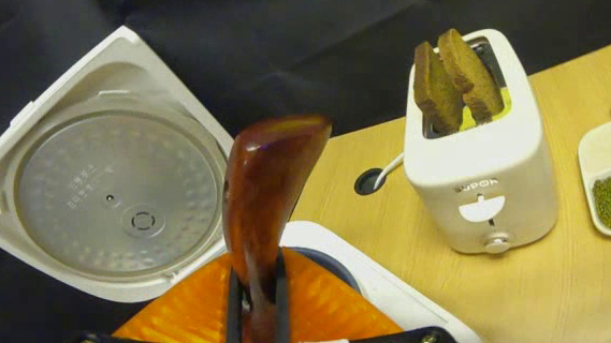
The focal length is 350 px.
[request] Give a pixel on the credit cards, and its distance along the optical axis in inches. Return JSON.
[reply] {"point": null, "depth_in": null}
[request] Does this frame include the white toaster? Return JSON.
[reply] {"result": true}
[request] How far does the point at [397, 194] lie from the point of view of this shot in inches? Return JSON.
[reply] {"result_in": 19}
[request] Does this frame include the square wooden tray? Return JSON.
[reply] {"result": false}
